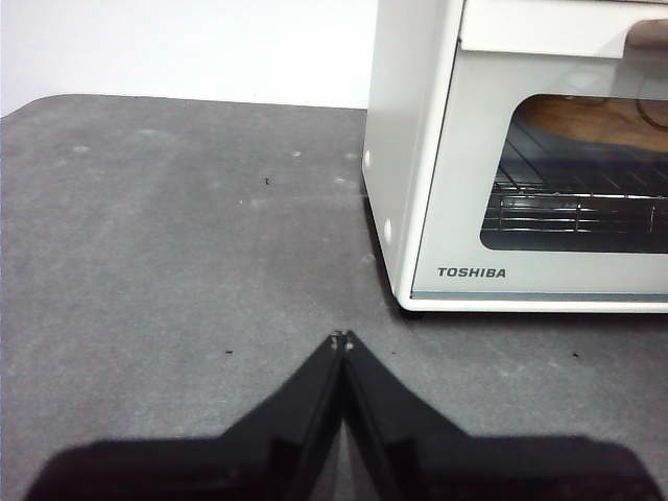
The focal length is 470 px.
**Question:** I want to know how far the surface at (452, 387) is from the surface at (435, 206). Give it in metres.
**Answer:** Somewhere around 0.11 m.

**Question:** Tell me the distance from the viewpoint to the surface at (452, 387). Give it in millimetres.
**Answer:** I'd estimate 272 mm.

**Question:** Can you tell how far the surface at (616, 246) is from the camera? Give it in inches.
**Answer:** Roughly 11 in.

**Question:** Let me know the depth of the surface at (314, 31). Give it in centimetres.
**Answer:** That's 67 cm.

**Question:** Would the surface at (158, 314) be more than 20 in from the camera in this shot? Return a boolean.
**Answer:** false

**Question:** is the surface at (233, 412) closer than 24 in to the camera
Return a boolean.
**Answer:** true

